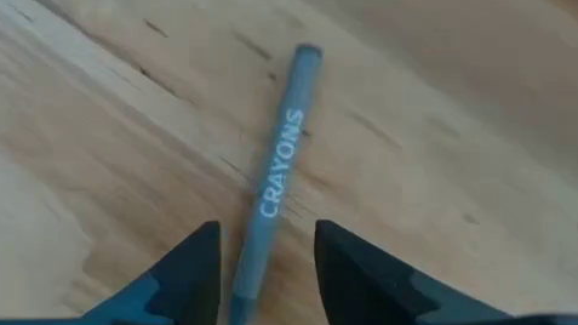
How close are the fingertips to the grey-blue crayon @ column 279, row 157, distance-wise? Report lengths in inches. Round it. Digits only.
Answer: 1
